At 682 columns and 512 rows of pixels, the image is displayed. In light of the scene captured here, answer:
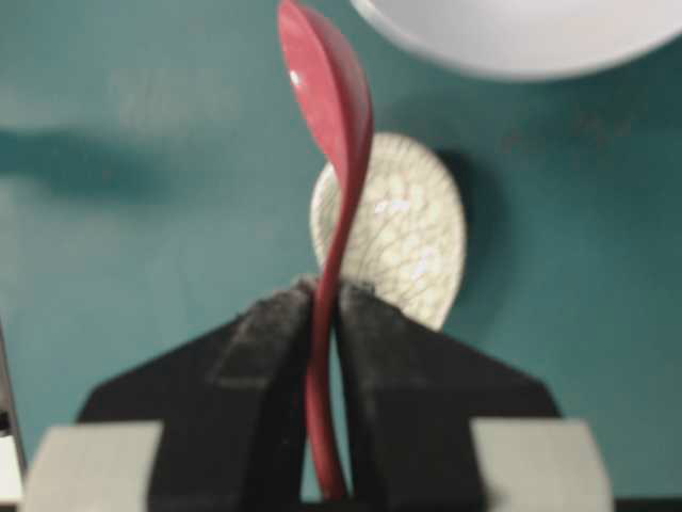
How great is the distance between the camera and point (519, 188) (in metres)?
0.291

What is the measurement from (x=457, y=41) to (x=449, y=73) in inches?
1.91

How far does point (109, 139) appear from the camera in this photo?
1.170 feet

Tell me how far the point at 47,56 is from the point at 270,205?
0.501ft

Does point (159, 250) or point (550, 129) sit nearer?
point (550, 129)

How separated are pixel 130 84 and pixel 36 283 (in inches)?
4.65

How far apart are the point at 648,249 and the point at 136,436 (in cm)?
24.8

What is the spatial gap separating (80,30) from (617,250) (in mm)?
285

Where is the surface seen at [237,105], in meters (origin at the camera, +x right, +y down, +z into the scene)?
(-0.048, -0.077, 0.333)

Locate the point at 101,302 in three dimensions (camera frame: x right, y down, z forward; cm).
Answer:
(-12.2, 1.9, 36.0)

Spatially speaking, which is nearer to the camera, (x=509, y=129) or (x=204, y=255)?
(x=509, y=129)

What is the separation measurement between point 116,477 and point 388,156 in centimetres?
22.4

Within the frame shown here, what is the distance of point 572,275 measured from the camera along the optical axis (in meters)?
0.285

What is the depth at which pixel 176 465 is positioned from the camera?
2.86 inches

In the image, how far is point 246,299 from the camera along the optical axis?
13.16 inches

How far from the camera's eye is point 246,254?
33.3 centimetres

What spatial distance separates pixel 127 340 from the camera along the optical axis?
35.6cm

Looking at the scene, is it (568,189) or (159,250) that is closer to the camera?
(568,189)

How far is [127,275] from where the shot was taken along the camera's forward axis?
0.355 meters

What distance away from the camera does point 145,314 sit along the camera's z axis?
1.156 ft

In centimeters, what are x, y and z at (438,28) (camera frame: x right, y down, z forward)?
(3.8, -8.8, 25.6)
